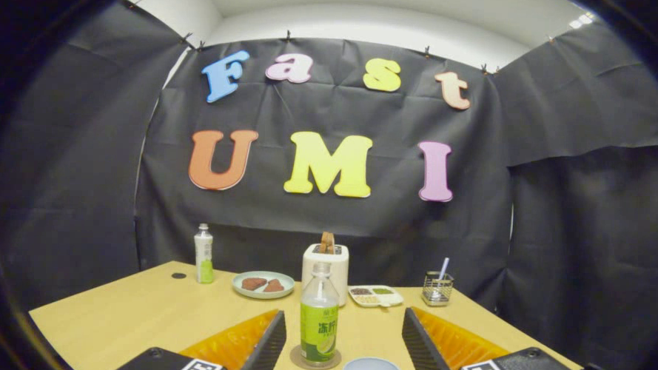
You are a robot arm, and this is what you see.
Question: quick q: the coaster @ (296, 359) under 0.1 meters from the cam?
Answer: No

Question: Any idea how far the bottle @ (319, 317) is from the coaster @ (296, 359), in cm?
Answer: 13.5 centimeters

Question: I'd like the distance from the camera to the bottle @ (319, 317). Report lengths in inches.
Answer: 12.1 inches

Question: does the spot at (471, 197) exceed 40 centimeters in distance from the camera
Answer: Yes

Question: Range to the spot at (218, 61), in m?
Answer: 1.037 meters

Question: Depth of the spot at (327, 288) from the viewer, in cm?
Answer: 33.9 centimeters

